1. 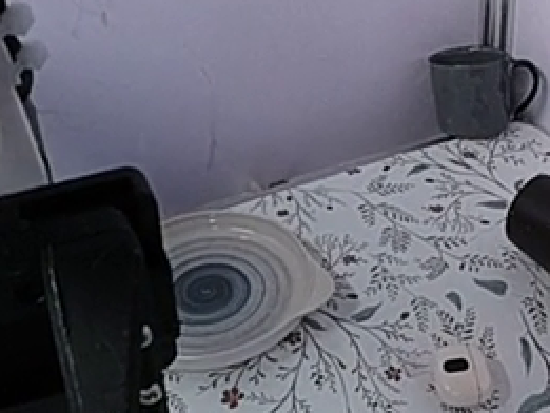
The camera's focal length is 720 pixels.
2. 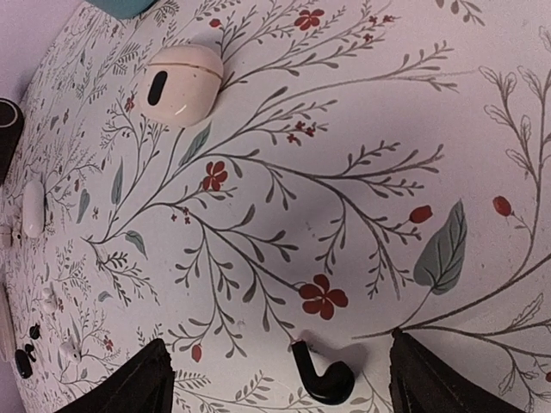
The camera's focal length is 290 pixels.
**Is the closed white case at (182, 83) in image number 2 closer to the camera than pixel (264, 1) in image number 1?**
yes

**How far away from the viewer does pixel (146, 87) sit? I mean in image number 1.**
70.9 cm

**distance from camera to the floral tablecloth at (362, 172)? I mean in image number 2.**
10.7 cm

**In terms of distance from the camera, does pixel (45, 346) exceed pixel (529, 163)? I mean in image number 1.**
no

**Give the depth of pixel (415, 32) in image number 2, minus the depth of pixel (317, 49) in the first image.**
-66.3 cm

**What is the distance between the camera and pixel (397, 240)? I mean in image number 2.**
9.9 cm

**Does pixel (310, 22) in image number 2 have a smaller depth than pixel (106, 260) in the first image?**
yes

